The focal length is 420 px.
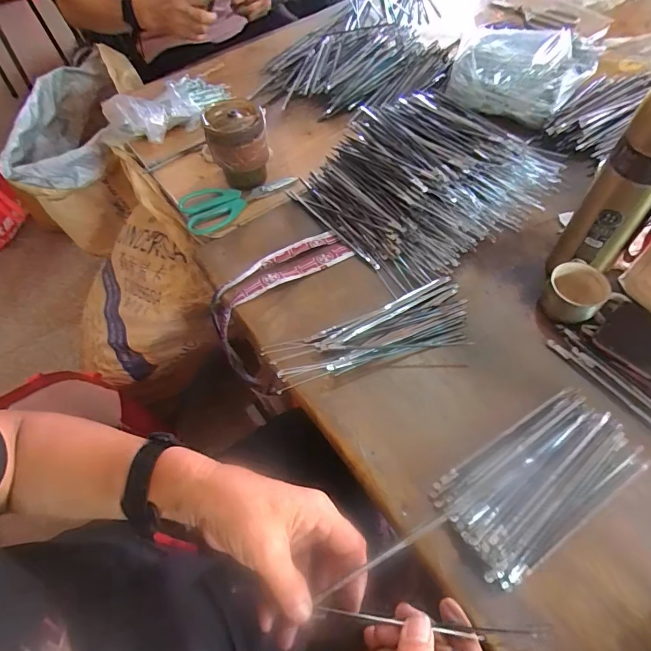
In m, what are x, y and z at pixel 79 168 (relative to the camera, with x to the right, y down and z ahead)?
(-0.512, -0.326, 0.870)

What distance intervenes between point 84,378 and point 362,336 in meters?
0.649

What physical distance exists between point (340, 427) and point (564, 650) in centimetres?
25.9

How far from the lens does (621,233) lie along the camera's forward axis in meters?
0.450

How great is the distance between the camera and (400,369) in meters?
0.484

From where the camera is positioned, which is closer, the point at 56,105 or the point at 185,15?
the point at 185,15

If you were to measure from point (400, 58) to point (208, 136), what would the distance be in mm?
424

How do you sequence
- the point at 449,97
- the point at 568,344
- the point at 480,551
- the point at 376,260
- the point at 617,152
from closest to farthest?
the point at 480,551, the point at 617,152, the point at 568,344, the point at 376,260, the point at 449,97

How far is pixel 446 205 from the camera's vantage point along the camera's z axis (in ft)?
1.768

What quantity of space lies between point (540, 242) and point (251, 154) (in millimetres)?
426

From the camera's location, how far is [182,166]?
2.344ft

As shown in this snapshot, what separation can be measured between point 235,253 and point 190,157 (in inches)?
9.34

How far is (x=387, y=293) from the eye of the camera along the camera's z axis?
21.27 inches

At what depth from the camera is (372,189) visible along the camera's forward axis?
0.582 meters

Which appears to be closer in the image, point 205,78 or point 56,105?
point 205,78

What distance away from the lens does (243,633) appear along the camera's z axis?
1.233 ft

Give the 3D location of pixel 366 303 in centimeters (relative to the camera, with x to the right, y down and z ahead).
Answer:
(5.2, -2.7, 52.7)

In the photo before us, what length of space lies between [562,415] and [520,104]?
515 mm

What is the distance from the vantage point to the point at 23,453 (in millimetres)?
319

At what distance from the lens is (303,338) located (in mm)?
506

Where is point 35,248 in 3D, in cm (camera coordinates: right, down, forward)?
(-97.4, -26.0, 140.5)

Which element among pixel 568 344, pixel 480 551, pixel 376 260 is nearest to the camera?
pixel 480 551
